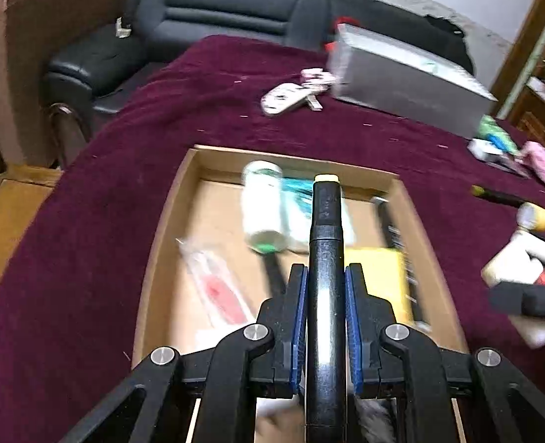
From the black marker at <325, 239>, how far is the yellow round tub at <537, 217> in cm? around 38.7cm
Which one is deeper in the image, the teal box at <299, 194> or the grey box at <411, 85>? the grey box
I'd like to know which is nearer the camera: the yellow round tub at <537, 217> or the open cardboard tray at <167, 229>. the open cardboard tray
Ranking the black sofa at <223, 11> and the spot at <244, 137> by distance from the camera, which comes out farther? the black sofa at <223, 11>
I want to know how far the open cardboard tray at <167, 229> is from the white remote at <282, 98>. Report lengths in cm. around 26.5cm
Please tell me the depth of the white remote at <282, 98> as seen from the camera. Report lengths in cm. around 38.2cm
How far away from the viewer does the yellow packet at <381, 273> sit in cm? around 20.7cm
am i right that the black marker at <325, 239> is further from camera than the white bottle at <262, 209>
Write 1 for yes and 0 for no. 0
